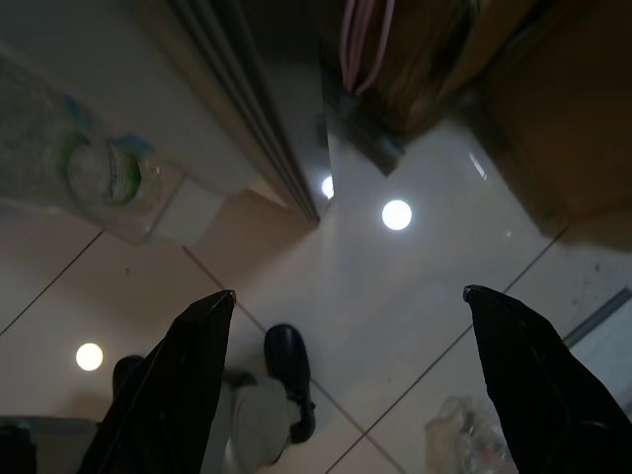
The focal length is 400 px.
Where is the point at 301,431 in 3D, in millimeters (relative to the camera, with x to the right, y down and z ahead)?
(-22, 330, 640)

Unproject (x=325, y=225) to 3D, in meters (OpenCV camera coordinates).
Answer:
(0.017, -0.001, 0.682)

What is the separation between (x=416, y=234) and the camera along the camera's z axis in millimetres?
671

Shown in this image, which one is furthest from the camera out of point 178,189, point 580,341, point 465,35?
point 580,341

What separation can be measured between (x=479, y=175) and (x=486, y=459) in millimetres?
450

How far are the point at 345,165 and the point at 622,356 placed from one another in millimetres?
527

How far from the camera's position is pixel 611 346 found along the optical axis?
617 mm

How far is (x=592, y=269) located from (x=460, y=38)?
473mm

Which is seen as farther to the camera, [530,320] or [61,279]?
[61,279]

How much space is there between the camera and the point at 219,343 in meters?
0.102

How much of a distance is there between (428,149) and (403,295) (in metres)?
0.251

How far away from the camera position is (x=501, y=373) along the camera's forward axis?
9.3cm

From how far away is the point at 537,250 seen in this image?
0.661 meters

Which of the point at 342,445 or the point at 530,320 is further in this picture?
the point at 342,445

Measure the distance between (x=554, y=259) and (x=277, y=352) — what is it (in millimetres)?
479

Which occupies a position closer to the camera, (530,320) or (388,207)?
(530,320)

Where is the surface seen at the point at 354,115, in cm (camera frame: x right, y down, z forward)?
(6.3, -18.0, 65.2)

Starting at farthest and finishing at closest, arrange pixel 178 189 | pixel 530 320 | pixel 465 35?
pixel 465 35 → pixel 178 189 → pixel 530 320

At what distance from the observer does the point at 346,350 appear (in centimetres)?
66.2

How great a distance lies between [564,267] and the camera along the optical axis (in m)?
0.653

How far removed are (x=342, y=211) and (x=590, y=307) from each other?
42.9 cm

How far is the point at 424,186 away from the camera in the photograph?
67.8cm

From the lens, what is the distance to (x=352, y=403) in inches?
25.80
